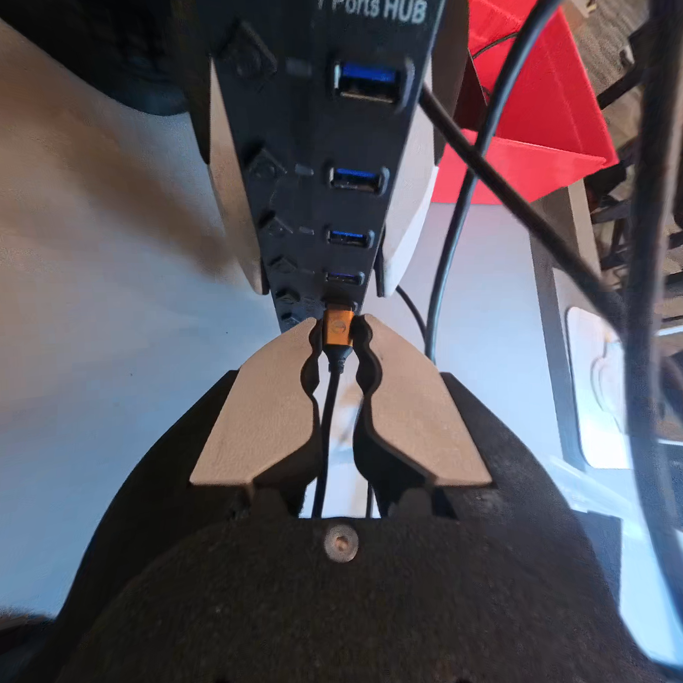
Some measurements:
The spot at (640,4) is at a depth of 4186mm.
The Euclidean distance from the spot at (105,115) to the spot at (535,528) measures 315mm.
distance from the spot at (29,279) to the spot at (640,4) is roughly 7788mm
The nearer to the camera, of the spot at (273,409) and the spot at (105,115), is the spot at (273,409).
